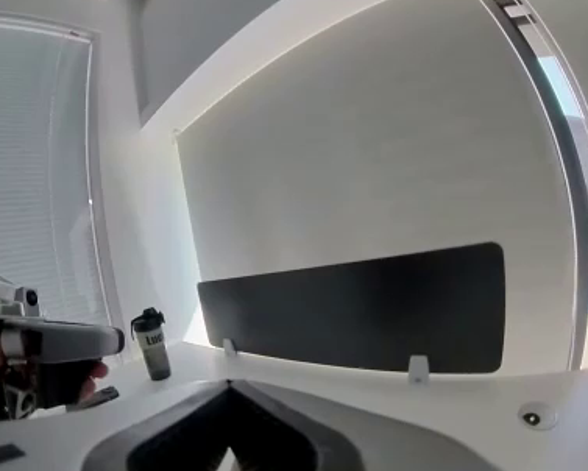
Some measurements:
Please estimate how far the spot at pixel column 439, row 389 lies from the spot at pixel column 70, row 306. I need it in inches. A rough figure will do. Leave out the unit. 42
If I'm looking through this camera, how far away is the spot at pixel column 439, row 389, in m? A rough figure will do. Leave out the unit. 0.38
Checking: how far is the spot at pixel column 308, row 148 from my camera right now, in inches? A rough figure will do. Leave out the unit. 29
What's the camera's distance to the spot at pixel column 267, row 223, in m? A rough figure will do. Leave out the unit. 0.82
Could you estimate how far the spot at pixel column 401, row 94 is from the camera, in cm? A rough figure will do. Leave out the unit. 62
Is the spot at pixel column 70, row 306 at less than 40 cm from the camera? Nope
